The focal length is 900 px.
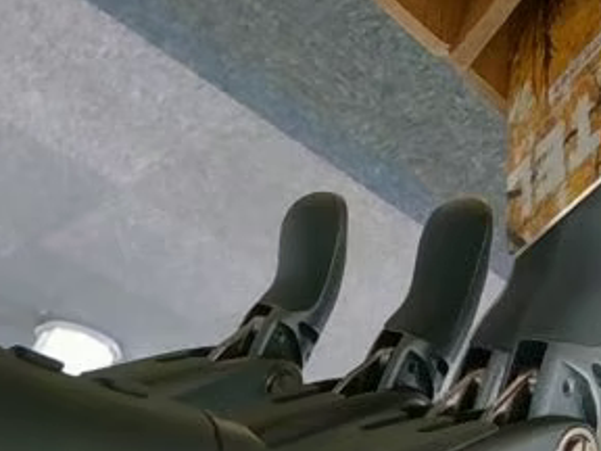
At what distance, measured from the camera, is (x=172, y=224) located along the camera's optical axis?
2123mm

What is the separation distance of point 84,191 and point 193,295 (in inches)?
18.20

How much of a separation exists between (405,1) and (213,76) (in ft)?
4.968

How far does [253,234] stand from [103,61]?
1.826 feet

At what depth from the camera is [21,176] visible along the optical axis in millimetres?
2097

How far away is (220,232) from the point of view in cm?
209.7

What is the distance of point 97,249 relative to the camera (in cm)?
232.2

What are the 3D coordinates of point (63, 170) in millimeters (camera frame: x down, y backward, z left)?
(-114, -2031, 472)

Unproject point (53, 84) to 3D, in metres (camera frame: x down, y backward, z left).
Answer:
(-0.254, -1.772, 0.429)

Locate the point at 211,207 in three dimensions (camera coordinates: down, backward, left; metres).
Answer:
(-0.037, -2.010, 0.175)

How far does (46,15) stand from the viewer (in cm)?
160.8

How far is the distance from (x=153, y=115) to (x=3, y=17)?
0.961ft

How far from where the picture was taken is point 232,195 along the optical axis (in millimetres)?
1955

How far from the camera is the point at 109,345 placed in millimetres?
2853

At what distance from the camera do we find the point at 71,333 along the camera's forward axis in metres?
2.840

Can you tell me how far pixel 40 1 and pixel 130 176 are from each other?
0.490 meters

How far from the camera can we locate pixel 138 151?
1.895m
